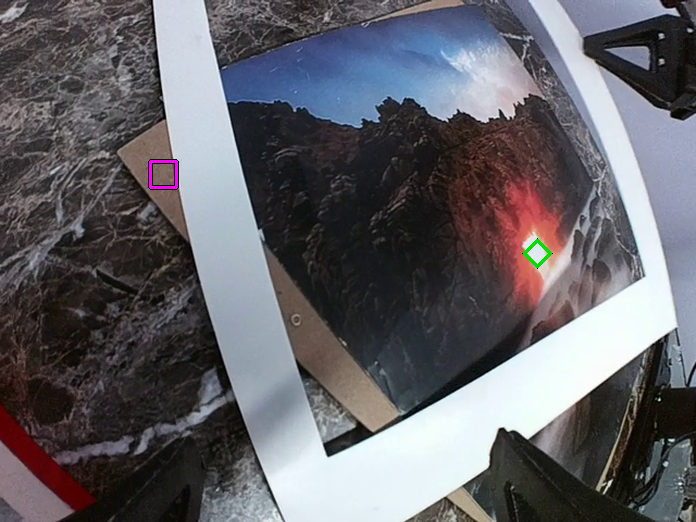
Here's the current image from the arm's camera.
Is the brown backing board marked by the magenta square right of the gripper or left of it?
left
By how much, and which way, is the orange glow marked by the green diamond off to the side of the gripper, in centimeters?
12.8 to the right
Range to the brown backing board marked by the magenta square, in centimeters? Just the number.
12.1
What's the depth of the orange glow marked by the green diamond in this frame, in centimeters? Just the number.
22.4
